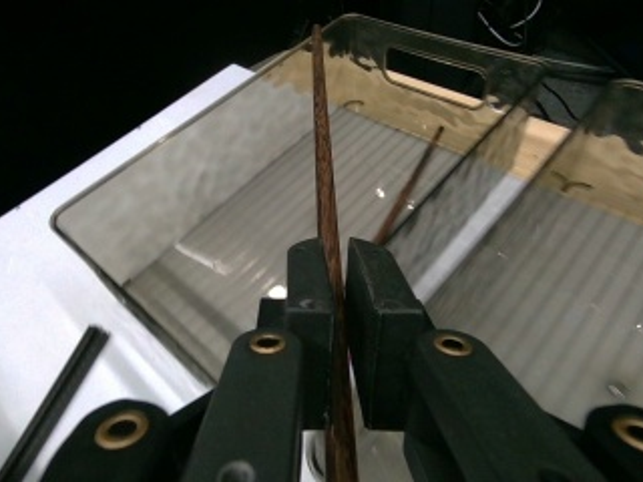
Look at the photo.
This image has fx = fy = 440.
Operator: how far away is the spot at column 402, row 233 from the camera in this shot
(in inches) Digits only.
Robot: 7.9
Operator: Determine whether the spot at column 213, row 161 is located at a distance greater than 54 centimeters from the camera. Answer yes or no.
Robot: No.
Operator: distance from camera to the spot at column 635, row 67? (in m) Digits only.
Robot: 1.294
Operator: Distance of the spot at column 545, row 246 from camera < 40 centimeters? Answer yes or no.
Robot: Yes.
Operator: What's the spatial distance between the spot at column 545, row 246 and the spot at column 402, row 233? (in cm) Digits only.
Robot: 12.2
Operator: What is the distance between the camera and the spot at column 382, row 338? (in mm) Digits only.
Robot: 74
